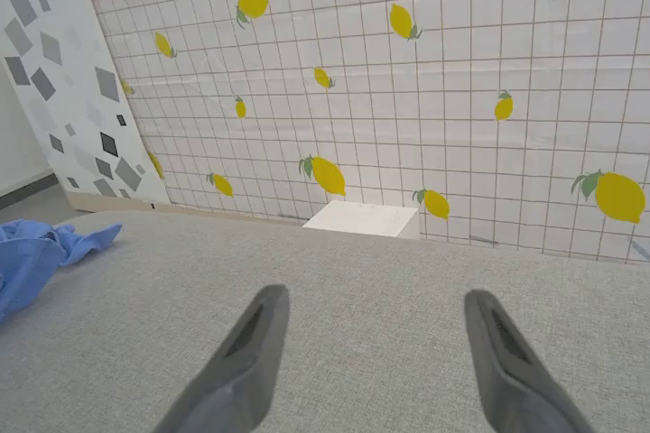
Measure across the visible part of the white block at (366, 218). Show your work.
Real size ≈ 23.0 cm
Edges: (316, 213), (418, 224)
Size in pixels = √((418 − 316)² + (224 − 213)²) = 103 px
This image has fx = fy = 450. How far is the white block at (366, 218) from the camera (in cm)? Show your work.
Depth = focal length × real size ÷ size in pixels = 450 × 23.0 ÷ 103 = 100.5 cm
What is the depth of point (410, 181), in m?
0.936
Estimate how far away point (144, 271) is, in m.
0.419
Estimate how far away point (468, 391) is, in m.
0.251
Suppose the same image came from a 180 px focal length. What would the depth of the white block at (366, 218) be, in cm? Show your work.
Depth = focal length × real size ÷ size in pixels = 180 × 23.0 ÷ 103 = 40.2 cm
